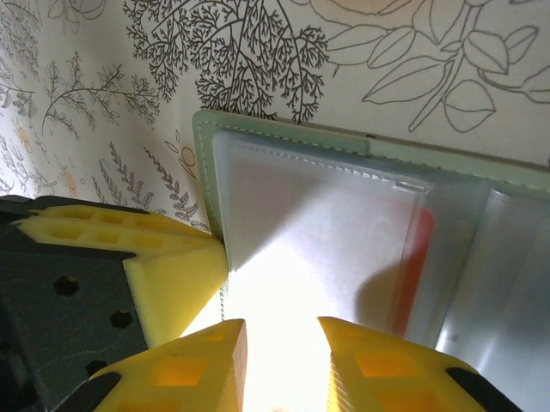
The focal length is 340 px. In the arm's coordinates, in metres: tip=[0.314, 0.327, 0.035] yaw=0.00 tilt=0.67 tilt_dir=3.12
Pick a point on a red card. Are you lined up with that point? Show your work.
Red card: at (414, 273)
Going straight down, the gripper lands at: (315, 299)
Offset right in the image: about 0.027 m
Offset up in the image: about 0.023 m
Image right, in the arm's axes = (cos(yaw), sin(yaw)) = (cos(0.00), sin(0.00)) = (1.000, 0.000)
Image up, in the arm's axes = (-sin(yaw), cos(yaw)) = (0.000, 1.000)
Move = offset right * image right + offset up * image up = 0.027 * (1.000, 0.000) + 0.023 * (0.000, 1.000) = (0.027, 0.023) m
New position = tip + move = (0.314, 0.327) + (0.027, 0.023) = (0.341, 0.350) m
Distance to move = sqrt(0.027^2 + 0.023^2) = 0.035 m
Lined up (within 0.02 m)? 0.035 >= 0.02, so no
